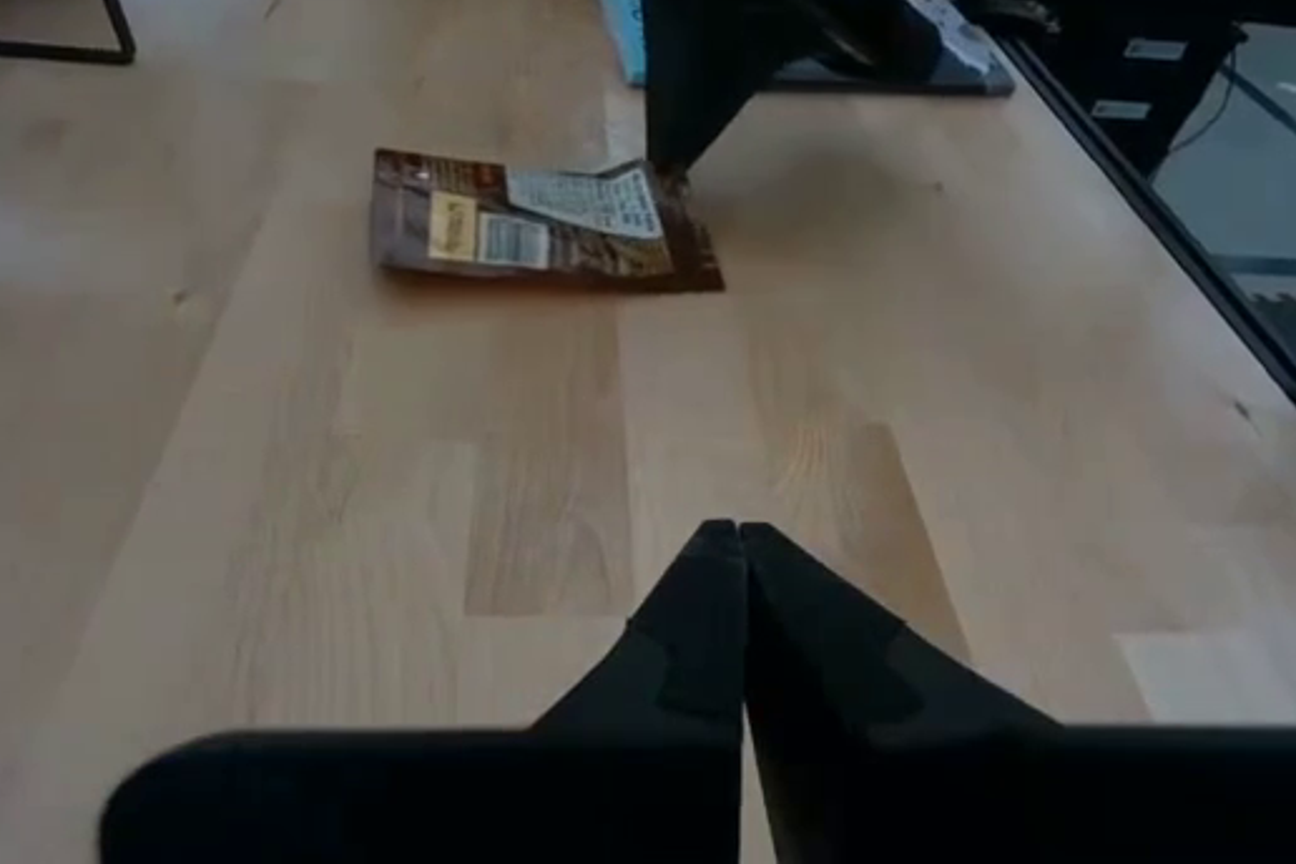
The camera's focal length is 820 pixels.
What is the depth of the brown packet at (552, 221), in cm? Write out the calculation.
True span ≈ 12.7 cm
Edges: (371, 213), (705, 229)
Span in pixels = √((705 - 371)² + (229 - 213)²) = 334 px
Distance = focal length × true span / span in pixels = 820 × 12.7 / 334 = 31.2 cm
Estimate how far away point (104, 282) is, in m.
0.27
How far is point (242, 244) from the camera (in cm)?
28.7
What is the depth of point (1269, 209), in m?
2.07
